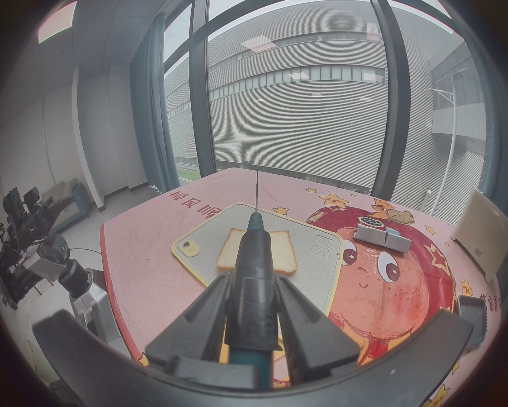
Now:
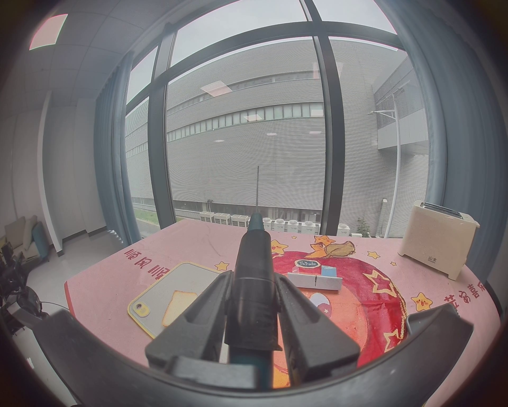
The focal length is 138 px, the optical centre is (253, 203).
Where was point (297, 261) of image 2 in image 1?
[360, 218]
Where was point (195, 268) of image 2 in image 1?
[250, 209]
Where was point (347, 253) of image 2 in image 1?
[407, 221]
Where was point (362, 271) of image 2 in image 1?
[423, 242]
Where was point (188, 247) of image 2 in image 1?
[240, 190]
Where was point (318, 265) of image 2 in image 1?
[382, 225]
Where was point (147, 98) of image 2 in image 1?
[186, 54]
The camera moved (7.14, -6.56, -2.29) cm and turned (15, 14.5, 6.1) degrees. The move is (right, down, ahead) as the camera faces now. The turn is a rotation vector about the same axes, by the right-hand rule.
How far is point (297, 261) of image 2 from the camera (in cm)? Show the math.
Same point in image 1: (360, 218)
Lens distortion: too large to triangulate
Estimated depth ~ 34.4 cm
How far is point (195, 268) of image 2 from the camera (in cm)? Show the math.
Same point in image 1: (250, 209)
Lens distortion: too large to triangulate
Estimated depth ~ 32.4 cm
